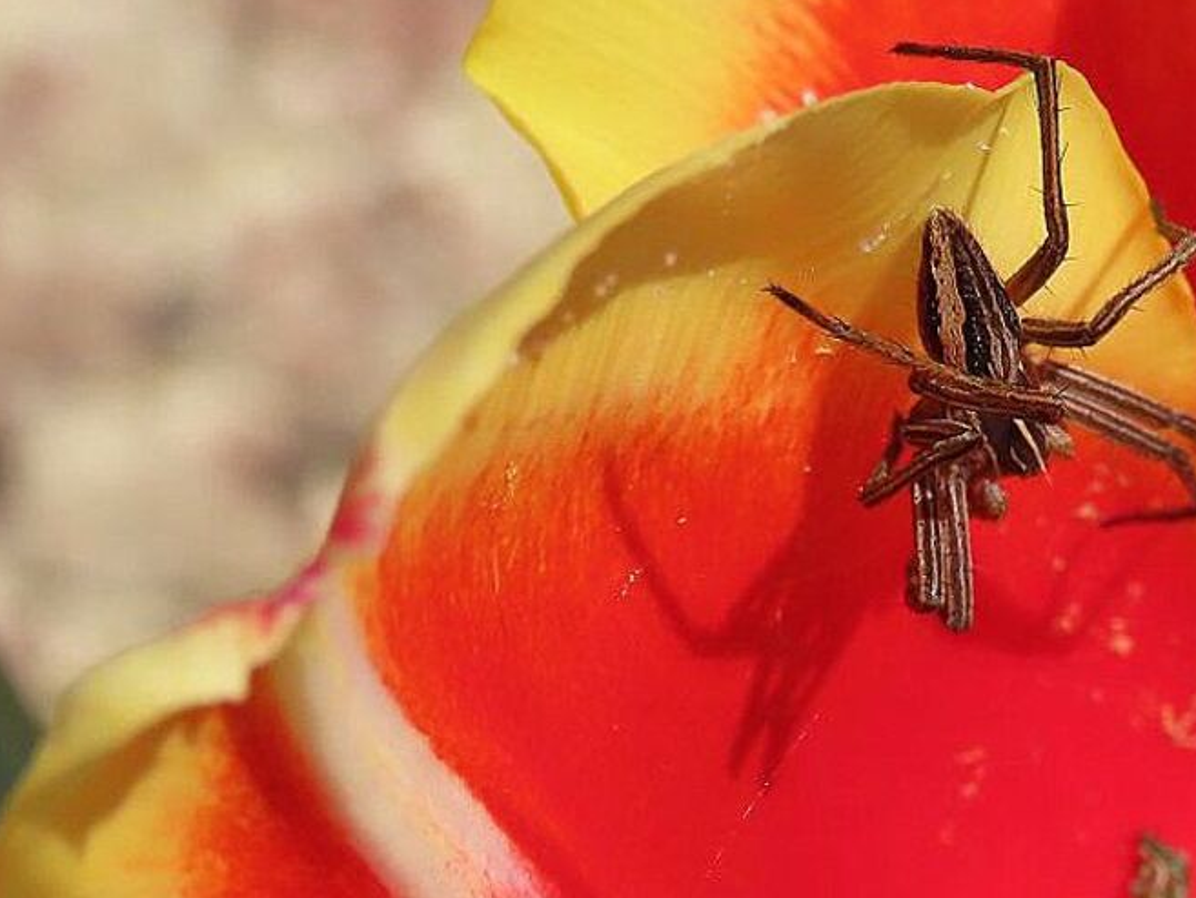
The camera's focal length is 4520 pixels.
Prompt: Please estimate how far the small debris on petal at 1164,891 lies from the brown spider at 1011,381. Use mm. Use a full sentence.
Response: The distance from the small debris on petal at 1164,891 to the brown spider at 1011,381 is 28 mm.

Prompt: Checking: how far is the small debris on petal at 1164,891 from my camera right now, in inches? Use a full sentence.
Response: Looking through the camera, the small debris on petal at 1164,891 is about 7.7 in away.

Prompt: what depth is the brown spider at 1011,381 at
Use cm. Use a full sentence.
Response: Looking through the camera, the brown spider at 1011,381 is about 17.9 cm away.

